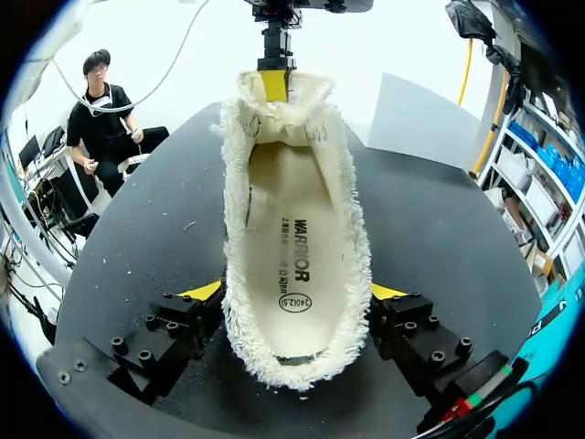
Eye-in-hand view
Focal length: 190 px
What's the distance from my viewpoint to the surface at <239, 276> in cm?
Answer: ~8.5 cm
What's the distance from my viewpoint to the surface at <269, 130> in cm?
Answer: ~16.9 cm
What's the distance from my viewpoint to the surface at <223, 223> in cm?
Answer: ~16.1 cm
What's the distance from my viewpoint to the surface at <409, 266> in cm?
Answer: ~14.2 cm
